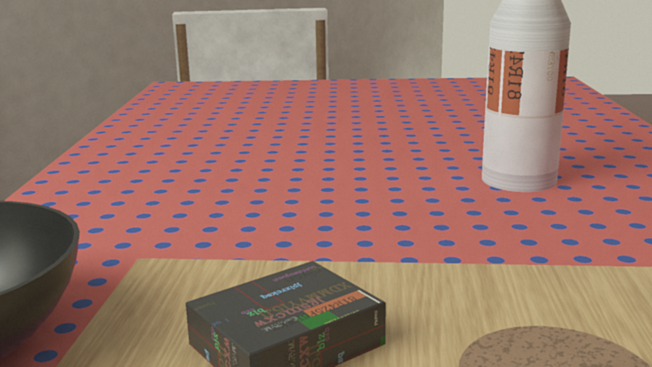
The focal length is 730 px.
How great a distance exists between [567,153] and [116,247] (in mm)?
459

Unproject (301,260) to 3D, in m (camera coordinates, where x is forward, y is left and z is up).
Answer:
(0.517, 0.017, -0.054)

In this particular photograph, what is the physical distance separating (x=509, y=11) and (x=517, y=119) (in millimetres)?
91

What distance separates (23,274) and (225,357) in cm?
16.1

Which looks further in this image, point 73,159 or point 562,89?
point 73,159

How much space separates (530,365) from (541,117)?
294 mm

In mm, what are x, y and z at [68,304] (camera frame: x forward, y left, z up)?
(461, 162, -76)

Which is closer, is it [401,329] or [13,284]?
[401,329]

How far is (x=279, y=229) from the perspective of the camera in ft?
1.88

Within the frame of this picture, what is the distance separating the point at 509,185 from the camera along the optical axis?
2.116 feet

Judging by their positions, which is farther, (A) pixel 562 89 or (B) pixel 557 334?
(A) pixel 562 89

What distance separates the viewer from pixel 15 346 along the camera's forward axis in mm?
382

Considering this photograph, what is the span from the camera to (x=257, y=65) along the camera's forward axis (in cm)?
204.2

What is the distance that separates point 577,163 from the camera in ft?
2.35

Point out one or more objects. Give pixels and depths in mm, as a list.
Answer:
- box [287, 321]: 381 mm

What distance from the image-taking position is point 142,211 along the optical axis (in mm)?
614

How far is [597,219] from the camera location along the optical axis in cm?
57.9

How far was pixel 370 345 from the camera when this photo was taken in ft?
1.32
